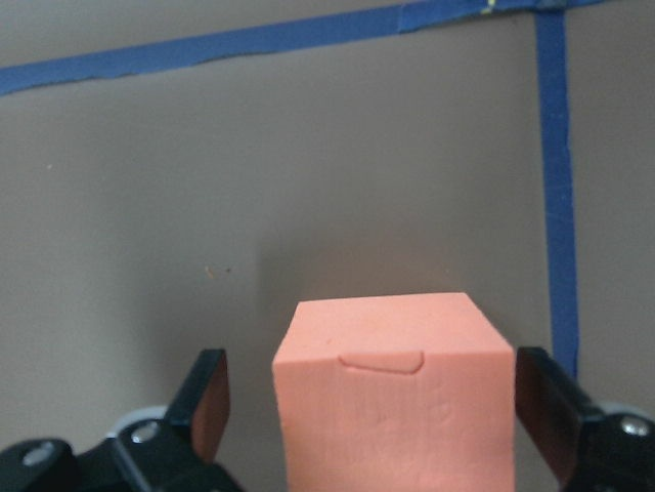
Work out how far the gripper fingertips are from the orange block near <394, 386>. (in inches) 1.7 inches
